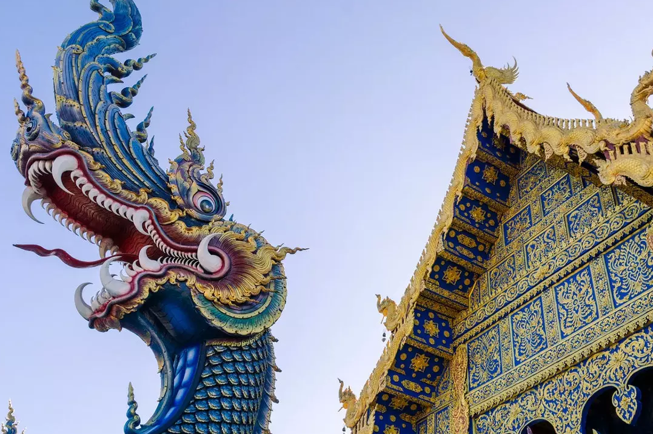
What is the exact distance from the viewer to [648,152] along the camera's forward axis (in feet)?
13.1

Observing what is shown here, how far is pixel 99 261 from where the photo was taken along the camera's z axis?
4.97 m

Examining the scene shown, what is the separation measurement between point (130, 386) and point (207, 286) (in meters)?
0.86

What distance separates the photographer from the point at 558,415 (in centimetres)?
486

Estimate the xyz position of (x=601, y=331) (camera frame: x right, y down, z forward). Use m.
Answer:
(2.09, 0.87, 4.72)

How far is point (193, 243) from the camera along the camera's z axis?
5025 mm

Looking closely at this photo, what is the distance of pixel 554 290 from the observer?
5.48 meters

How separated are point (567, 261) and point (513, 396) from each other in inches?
50.0

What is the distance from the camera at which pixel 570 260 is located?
539 cm

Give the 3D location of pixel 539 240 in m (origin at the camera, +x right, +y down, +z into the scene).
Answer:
(2.05, 0.22, 6.03)

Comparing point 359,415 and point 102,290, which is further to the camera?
point 359,415

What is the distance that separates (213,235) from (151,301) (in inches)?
27.3

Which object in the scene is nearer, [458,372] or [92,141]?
[92,141]

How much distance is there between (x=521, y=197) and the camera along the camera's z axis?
6656 millimetres

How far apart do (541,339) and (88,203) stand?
3838mm

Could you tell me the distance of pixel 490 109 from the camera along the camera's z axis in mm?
6517

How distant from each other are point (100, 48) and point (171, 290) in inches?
95.6

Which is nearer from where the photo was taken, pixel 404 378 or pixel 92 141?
pixel 92 141

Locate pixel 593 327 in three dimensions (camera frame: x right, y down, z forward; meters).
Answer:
(2.08, 0.86, 4.84)

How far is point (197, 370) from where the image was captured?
4.72 m

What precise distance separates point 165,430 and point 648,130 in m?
3.84
